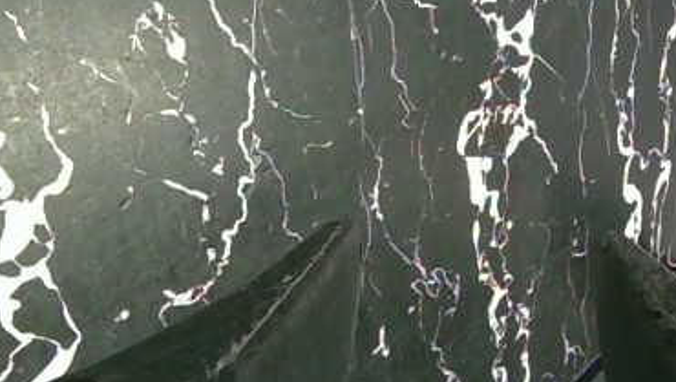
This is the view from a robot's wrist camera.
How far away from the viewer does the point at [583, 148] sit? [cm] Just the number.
41.9
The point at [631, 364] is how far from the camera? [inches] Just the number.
4.5
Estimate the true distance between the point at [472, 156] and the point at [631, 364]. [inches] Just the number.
9.5
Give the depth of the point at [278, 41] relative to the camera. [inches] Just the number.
10.3
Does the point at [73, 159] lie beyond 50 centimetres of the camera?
Nope
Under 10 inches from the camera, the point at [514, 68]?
Nope
